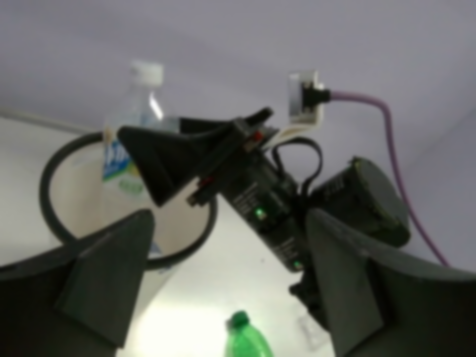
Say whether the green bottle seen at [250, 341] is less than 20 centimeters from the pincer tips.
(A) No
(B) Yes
(A) No
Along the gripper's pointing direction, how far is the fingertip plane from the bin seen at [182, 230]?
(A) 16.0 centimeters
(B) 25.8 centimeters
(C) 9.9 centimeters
(C) 9.9 centimeters
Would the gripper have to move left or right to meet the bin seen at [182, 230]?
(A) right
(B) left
(B) left
